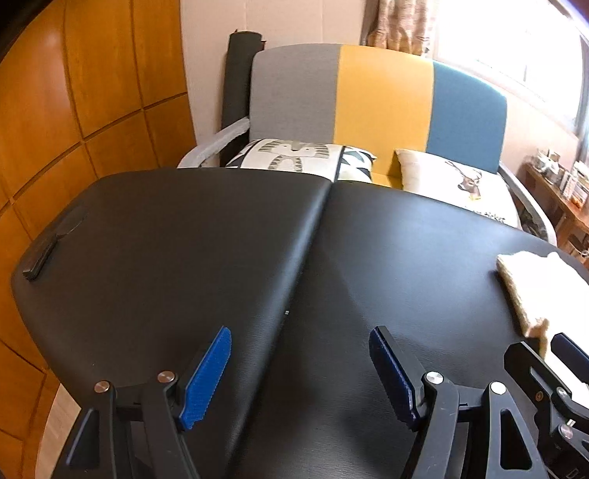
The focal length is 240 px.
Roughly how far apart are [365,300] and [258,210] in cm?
22.4

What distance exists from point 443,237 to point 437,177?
0.460m

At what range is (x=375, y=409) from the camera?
16.7 centimetres

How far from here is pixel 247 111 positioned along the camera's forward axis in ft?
3.191

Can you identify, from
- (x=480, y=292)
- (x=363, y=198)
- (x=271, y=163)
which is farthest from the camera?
(x=271, y=163)

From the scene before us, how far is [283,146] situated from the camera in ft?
2.652

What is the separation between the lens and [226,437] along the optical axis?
14.7 centimetres

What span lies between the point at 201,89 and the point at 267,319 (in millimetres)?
1461

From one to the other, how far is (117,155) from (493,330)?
1.323 m

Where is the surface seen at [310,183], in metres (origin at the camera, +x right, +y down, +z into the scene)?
(0.031, -0.110, 0.457)

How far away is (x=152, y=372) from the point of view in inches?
7.40

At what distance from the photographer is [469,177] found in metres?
0.658

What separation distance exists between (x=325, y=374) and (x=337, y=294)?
0.310ft

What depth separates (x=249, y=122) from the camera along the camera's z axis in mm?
966

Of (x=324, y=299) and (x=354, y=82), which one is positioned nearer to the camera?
(x=324, y=299)

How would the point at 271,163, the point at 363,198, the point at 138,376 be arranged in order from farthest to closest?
the point at 271,163 → the point at 363,198 → the point at 138,376

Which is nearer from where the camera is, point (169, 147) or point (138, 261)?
point (138, 261)

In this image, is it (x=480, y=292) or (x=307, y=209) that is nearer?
(x=480, y=292)

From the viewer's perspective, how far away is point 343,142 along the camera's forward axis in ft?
2.931

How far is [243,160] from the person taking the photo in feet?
2.516

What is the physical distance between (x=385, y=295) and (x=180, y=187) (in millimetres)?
451

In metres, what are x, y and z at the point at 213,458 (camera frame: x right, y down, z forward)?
(-0.072, 0.184, 0.130)

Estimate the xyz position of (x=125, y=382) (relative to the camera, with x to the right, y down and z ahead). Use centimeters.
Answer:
(-18.7, 15.0, 17.7)
